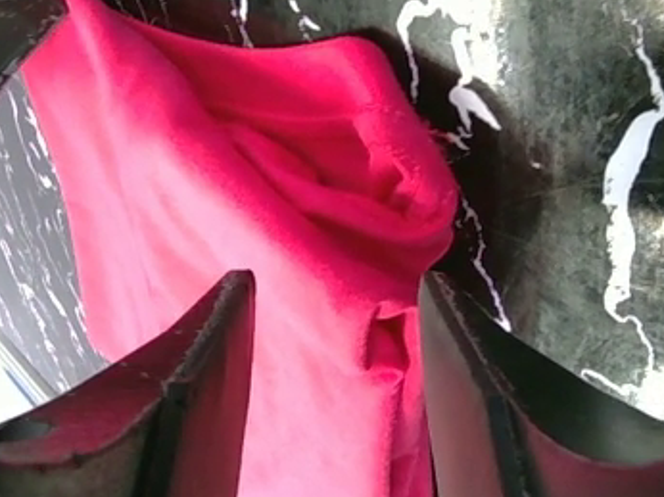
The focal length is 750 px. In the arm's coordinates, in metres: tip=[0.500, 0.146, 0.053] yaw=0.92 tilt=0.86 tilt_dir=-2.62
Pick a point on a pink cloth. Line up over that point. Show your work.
Pink cloth: pixel (286, 164)
Going straight down, the gripper lands at: (436, 222)
Gap right in the picture ≈ -0.043 m
Gap up in the picture ≈ -0.001 m
Picture right, in the arm's axes = (cos(yaw), sin(yaw)) = (cos(0.92), sin(0.92)) = (0.606, 0.796)
Picture up, in the arm's axes = (-sin(yaw), cos(yaw)) = (-0.796, 0.606)
Move = gap right · picture right + gap up · picture up = -0.043 · (0.606, 0.796) + (-0.001) · (-0.796, 0.606) = (-0.025, -0.035) m
Target = tip + move = (0.500, 0.146) + (-0.025, -0.035) = (0.475, 0.111) m
Length of the move = √((-0.025)² + (-0.035)²) = 0.043 m
Lined up already (within 0.02 m)? 0.043 ≥ 0.02, so no
